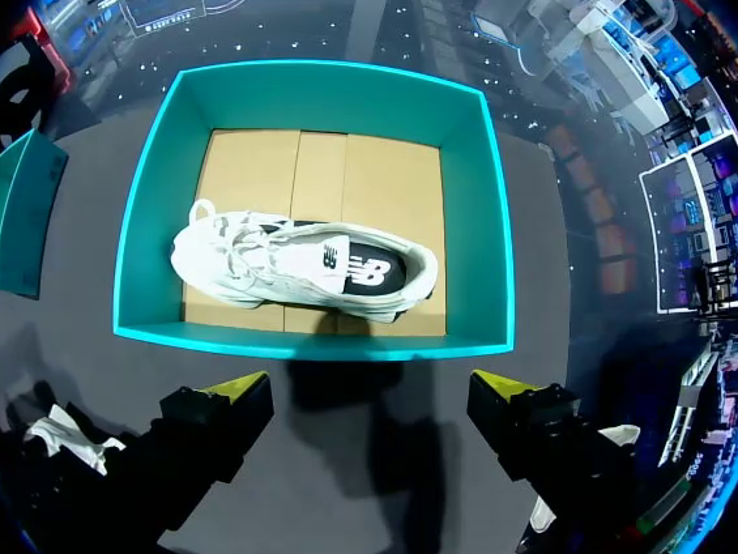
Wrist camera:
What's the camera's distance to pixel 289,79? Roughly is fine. Roughly 0.25 metres
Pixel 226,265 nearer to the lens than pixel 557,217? Yes
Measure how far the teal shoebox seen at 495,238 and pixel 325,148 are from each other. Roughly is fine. Roughly 0.26 metres
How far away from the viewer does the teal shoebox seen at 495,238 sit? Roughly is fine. Roughly 0.26 metres
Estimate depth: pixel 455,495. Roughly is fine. Roughly 0.33 metres
